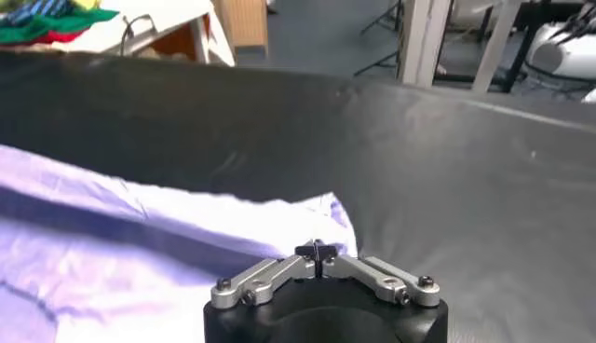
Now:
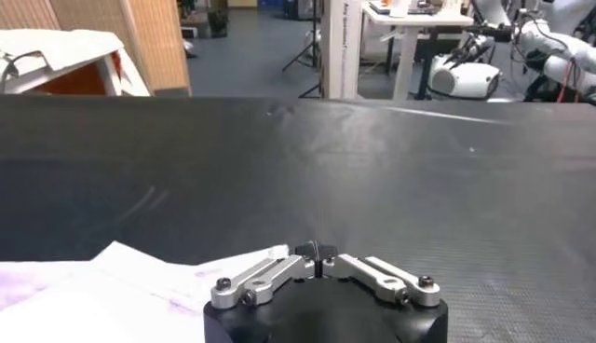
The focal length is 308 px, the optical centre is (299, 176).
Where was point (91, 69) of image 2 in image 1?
[186, 30]
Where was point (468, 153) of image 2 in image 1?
[529, 158]
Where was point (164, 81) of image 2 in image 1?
[244, 36]
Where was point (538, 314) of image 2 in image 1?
[545, 316]
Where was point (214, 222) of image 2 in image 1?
[280, 190]
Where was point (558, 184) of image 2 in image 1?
out of view
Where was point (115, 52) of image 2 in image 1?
[206, 14]
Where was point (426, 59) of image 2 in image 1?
[531, 28]
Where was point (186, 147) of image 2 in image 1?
[263, 120]
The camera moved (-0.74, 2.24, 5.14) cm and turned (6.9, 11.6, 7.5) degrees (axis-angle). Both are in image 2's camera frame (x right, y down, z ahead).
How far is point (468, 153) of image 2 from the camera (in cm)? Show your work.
Match in image 1: (529, 158)
Lens distortion: small
Without the rotation = (529, 158) rotated by (-6.9, -11.6, -7.5) degrees = (442, 172)
Parallax in x = 442 - 468 = -26 px
Pixels from centre = 442 - 299 = 143 px
Depth = (focal length · move right - pixels from centre · move ahead) / parallax = (308 · (-0.74) - 143 · 5.14) / (-26) = (-227.92 - 735.02) / (-26) = -962.94 / (-26) = 37.0 cm
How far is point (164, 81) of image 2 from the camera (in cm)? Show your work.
Match in image 1: (244, 36)
Lens distortion: small
Without the rotation = (244, 36) rotated by (-6.9, -11.6, -7.5) degrees = (164, 84)
Parallax in y = 84 - 81 = 3 px, too small to triangulate
Depth ≈ 249.5 cm
